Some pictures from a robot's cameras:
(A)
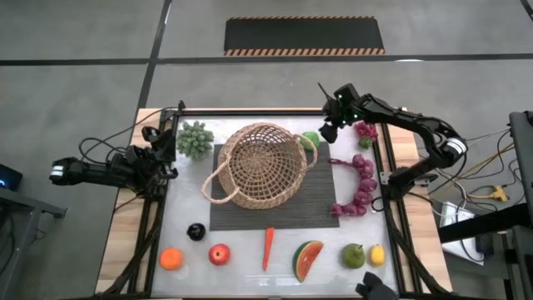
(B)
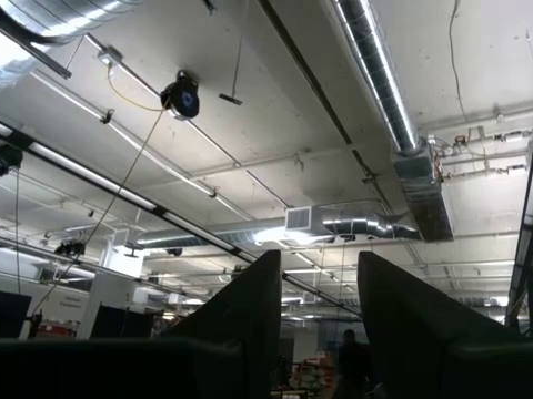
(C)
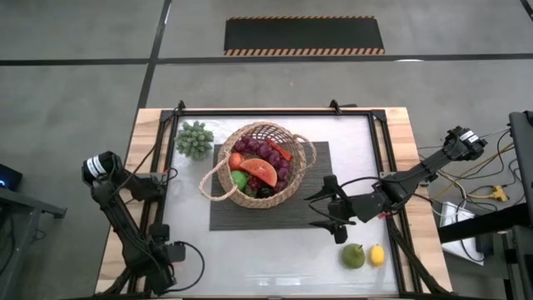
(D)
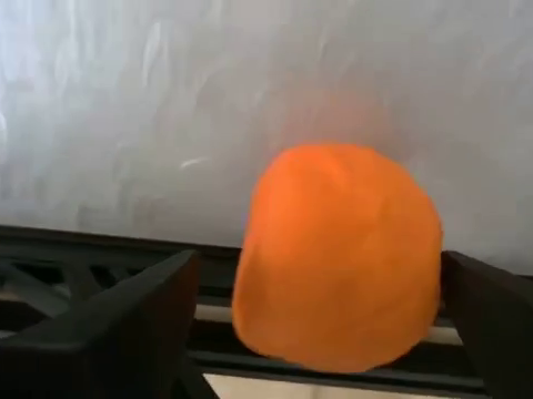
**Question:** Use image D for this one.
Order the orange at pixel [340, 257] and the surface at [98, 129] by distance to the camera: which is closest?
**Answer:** The orange at pixel [340, 257]

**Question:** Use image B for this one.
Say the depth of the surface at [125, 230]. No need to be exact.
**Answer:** 5.1 m

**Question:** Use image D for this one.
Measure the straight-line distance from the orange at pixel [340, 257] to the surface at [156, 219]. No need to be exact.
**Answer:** 0.1 m

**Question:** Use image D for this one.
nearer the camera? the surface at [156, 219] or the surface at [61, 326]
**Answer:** The surface at [61, 326]

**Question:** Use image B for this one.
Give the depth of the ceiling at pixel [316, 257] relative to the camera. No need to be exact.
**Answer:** 5.1 m

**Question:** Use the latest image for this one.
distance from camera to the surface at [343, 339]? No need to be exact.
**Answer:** 0.1 m

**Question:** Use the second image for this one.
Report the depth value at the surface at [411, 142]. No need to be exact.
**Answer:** 2.5 m

